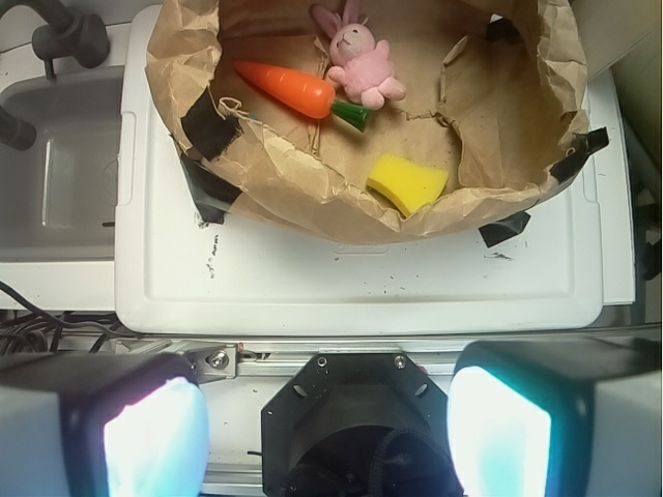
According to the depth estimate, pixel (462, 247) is 11in from the camera.
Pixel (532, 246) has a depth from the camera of 11in.
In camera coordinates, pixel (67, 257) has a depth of 12in.
